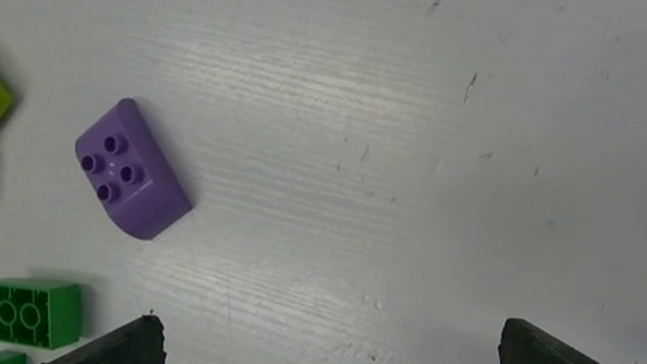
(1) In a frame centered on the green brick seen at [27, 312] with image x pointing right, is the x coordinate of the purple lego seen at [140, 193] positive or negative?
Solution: positive
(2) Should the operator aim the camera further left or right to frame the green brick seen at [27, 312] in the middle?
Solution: left
